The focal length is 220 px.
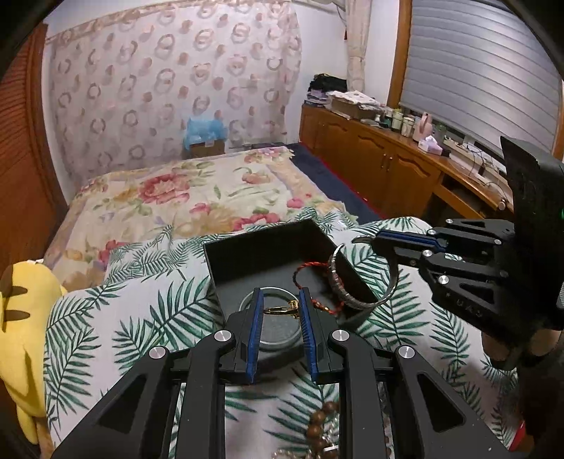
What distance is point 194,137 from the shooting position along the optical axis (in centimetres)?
159.2

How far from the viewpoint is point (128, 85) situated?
1.057m

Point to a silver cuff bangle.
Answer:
(363, 282)

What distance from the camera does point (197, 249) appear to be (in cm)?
62.7

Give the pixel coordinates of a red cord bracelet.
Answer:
[310,268]

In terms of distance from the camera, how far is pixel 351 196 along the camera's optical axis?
3.214ft

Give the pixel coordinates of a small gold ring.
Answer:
(280, 310)

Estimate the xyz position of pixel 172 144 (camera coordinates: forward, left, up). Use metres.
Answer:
(1.601, 0.964, 0.843)

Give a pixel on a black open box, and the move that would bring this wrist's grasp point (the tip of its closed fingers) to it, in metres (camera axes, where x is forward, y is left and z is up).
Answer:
(247, 254), offset (0.105, 0.038, 0.019)

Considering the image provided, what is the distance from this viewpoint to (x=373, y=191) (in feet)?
4.782

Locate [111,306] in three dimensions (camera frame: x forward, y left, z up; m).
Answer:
(0.193, 0.204, -0.079)

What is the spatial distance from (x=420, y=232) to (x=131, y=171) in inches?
53.40

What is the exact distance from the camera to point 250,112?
5.658 feet

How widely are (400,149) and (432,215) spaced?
48.6cm

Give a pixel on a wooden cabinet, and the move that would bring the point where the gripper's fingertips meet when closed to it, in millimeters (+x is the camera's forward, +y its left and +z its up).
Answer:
(391, 168), offset (1130, -728, 511)

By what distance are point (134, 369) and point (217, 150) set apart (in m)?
1.802

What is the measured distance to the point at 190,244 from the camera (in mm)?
638

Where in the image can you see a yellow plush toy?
(25, 328)

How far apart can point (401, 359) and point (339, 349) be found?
0.024 m

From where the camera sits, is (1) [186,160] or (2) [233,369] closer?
(2) [233,369]

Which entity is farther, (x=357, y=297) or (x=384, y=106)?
(x=384, y=106)

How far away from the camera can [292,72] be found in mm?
1594

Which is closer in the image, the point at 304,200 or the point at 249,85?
the point at 304,200
